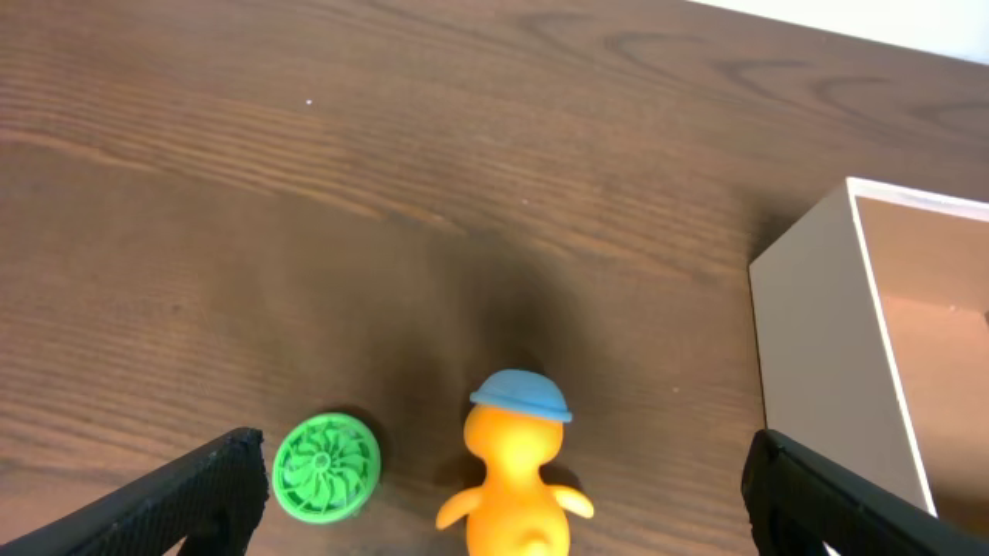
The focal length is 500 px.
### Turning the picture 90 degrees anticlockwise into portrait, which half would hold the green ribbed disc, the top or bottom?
bottom

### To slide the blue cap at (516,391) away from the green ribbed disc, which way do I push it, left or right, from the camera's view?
right

